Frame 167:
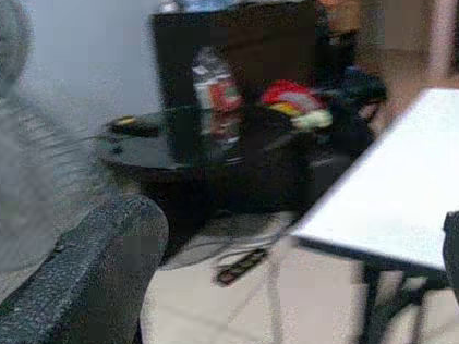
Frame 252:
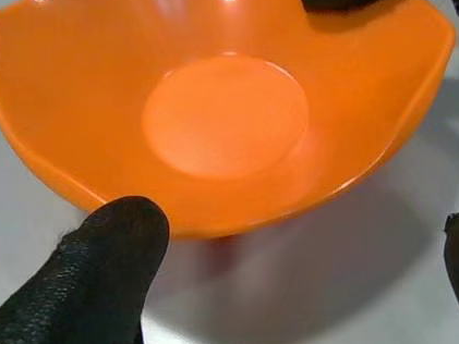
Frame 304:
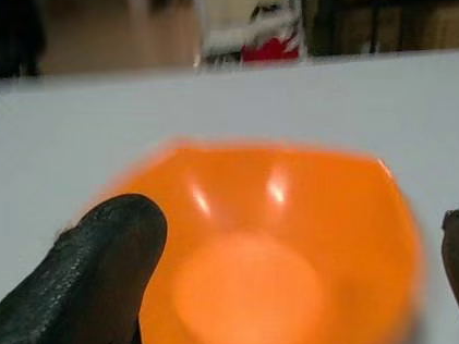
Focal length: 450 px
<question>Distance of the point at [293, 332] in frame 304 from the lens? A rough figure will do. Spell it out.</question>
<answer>Twenty-five centimetres.</answer>
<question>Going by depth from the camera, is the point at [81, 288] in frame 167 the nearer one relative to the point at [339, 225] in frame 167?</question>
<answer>Yes.</answer>
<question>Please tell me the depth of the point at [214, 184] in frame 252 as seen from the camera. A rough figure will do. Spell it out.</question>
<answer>Twenty-one centimetres.</answer>
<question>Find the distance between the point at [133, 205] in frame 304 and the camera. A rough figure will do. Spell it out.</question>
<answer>Nine centimetres.</answer>
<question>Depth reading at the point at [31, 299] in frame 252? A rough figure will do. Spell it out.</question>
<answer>Six centimetres.</answer>
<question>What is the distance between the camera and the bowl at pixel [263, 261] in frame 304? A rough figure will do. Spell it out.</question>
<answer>Thirty centimetres.</answer>
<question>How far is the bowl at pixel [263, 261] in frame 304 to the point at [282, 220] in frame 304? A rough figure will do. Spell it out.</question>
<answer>Three centimetres.</answer>
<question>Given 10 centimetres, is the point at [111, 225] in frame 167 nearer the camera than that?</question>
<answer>Yes.</answer>
